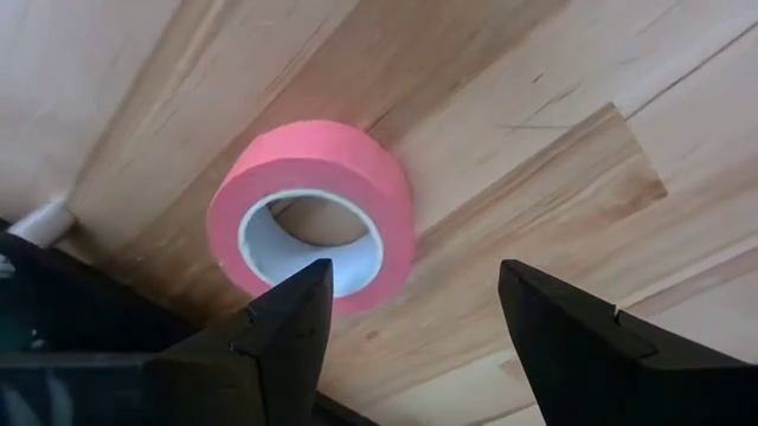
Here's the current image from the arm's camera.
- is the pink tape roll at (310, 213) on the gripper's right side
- No.
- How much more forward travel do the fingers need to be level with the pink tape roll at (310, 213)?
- Moving straight along its axis, the tool tip reaches the level of the pink tape roll at (310, 213) after 3.2 centimetres.
